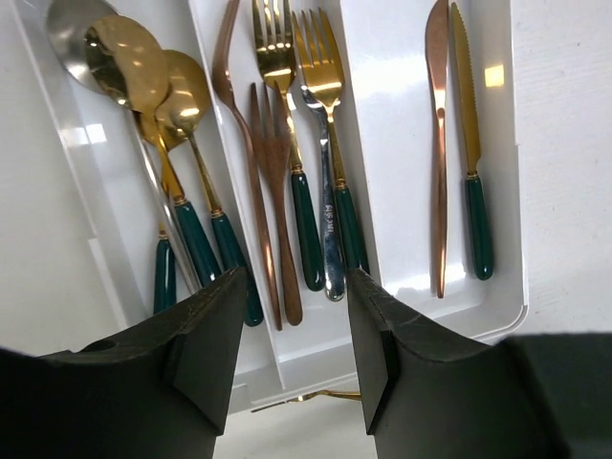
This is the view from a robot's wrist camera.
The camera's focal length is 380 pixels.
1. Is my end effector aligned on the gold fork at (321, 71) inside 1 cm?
no
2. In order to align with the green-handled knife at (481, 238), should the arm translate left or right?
right
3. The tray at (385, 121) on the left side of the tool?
no
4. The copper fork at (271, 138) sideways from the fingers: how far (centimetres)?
1.7 cm left
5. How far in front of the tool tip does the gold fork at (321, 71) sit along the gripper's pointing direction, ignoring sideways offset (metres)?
about 0.135 m
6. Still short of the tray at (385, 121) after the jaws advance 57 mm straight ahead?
yes
